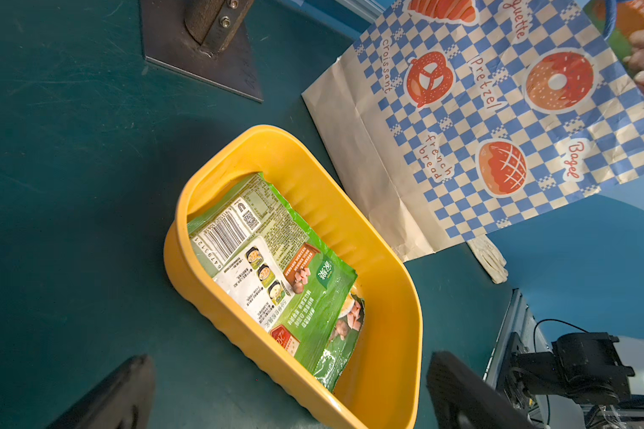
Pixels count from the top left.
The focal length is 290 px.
Query: Shift the hand to face the yellow oblong plastic tray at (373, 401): how much over and up or down (cm)?
Result: Right 6.8 centimetres / down 16.9 centimetres
Query: need to line the fingers up with the packet at (260, 251), which way, left or right?
Result: Left
Query: The metal base plate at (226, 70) within 50 centimetres of the fingers' ends?
Result: Yes
Query: Going 11 centimetres along the direction the fingers point: short of the packet at (260, 251) still?
Result: Yes
Query: gripper pushed 4 centimetres where it points... still short of the yellow oblong plastic tray?
Result: Yes
